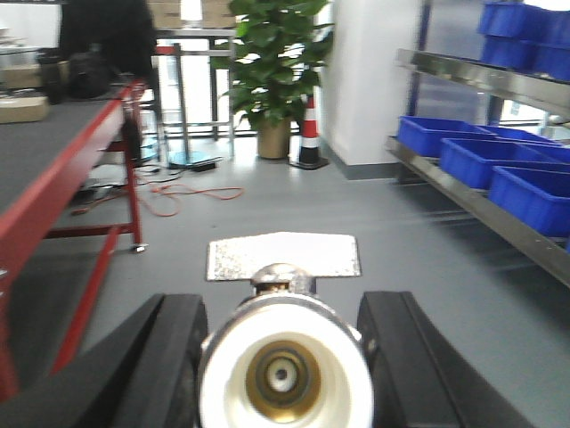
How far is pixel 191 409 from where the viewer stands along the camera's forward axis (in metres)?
0.091

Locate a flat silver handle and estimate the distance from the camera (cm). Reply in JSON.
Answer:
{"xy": [282, 256], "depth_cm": 26.0}

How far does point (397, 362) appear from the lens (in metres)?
0.084

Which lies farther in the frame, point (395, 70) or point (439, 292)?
point (395, 70)

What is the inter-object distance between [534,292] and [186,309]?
2229mm

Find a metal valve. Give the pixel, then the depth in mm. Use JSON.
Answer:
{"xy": [285, 378], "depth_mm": 106}

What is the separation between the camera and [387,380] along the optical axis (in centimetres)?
8.1

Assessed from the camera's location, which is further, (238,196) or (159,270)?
(238,196)

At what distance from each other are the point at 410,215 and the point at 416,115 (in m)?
0.725

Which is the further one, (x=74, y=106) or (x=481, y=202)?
(x=481, y=202)

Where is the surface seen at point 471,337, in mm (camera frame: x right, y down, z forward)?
(753, 547, 1667)

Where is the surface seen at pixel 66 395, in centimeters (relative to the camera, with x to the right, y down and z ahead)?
(-3.5, 3.3, 7.1)

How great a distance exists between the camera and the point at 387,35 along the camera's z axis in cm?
276.1

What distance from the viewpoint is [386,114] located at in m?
2.979

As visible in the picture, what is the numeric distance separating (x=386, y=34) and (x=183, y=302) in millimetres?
2945

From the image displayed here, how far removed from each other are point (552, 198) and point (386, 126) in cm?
149.0

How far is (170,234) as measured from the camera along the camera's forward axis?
2.369 metres

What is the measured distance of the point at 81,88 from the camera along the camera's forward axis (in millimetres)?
1556

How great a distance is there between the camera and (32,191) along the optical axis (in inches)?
34.97
